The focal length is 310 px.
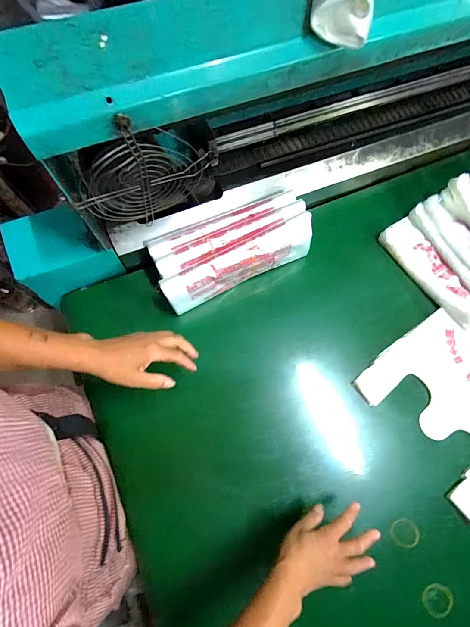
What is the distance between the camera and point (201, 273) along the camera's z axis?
56.6cm

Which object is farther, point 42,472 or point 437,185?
point 437,185

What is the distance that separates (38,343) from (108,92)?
0.287m

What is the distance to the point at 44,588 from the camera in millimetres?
219

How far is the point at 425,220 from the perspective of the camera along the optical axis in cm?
65.6

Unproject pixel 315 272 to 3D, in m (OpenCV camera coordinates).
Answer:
(0.170, -0.078, 0.647)

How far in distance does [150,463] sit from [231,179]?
54.8 centimetres

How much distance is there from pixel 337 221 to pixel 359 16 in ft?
1.203

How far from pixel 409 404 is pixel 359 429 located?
0.339 feet

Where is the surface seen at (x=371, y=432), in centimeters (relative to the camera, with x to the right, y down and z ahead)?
(24.7, 21.7, 53.6)

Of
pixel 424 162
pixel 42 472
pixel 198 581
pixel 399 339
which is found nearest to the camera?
pixel 42 472

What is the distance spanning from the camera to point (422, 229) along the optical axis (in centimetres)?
65.9

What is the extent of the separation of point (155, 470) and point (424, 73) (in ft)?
2.572

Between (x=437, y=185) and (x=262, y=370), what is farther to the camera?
(x=437, y=185)

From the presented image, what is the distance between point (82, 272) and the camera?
0.612 metres

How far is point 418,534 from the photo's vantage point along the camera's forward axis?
475mm

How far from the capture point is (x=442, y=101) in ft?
2.004

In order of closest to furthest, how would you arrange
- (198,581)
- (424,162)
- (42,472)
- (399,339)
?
(42,472) → (198,581) → (399,339) → (424,162)

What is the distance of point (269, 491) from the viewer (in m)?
0.506

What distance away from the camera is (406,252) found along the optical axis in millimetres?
643

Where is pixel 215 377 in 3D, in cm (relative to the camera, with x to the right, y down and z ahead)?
(-3.4, 12.5, 58.6)

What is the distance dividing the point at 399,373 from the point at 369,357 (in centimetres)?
6.1

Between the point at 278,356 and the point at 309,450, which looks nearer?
the point at 309,450
